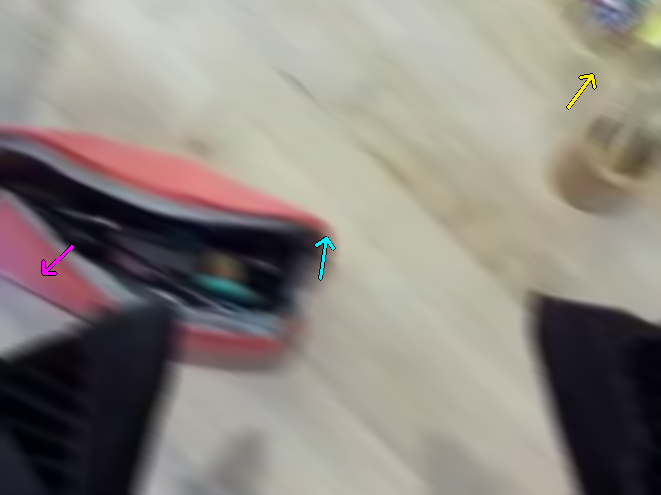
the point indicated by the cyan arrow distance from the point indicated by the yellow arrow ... 275 mm
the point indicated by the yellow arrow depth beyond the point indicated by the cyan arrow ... 135 mm
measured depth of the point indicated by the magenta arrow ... 455 mm
